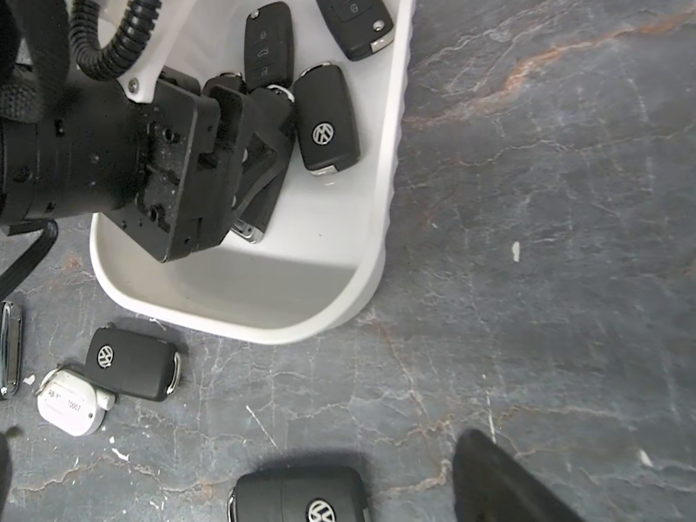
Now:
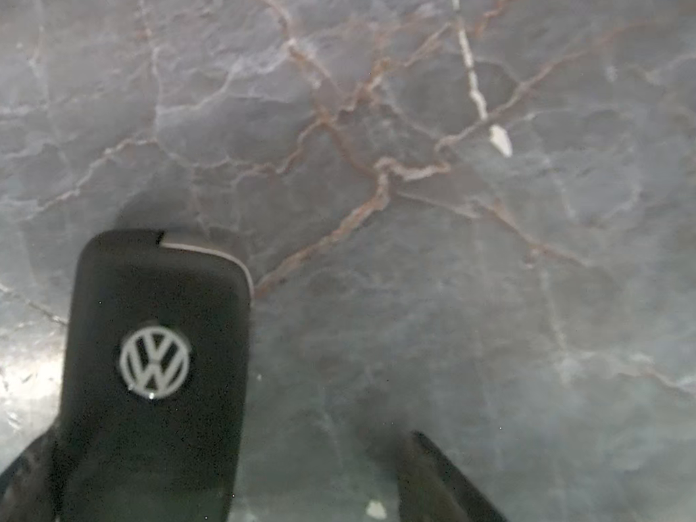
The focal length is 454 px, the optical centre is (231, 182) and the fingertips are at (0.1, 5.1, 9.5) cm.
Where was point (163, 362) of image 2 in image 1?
[324, 520]
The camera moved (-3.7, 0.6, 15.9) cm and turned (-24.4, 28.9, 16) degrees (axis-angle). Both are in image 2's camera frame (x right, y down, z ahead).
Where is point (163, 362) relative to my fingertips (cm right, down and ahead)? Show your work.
Match in image 1: (324, 520)
Lens distortion: small, but non-square pixels can throw off triangulation
Estimated depth: about 7.7 cm
Right of the camera: about -1.1 cm
Down from the camera: about 2.9 cm
Offset = (right, down, depth) - fingertips = (-1.1, 2.9, 7.7) - (0.1, 5.1, 9.5) = (-1.2, -2.2, -1.8) cm
Between the fingers? no
